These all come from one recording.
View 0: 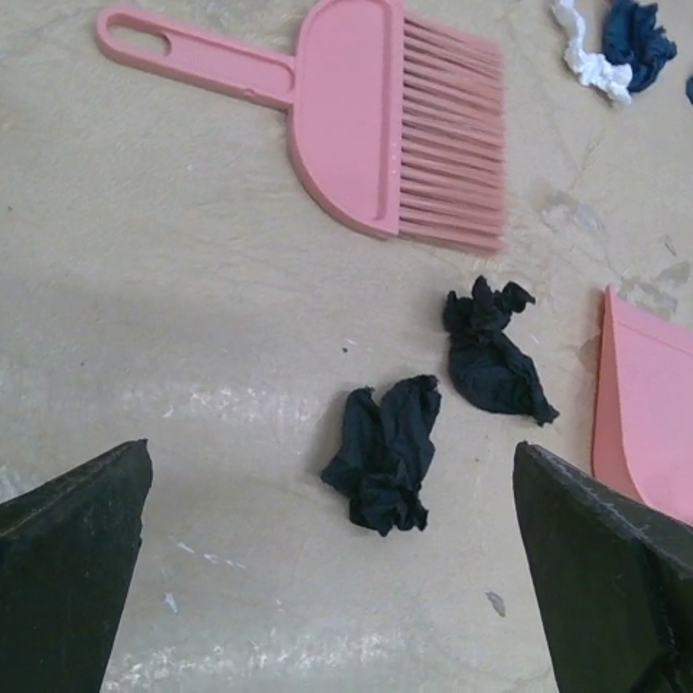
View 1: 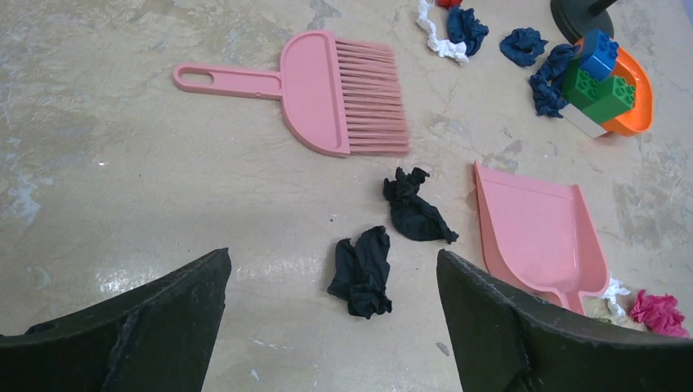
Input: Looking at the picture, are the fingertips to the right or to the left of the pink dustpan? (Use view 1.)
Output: Left.
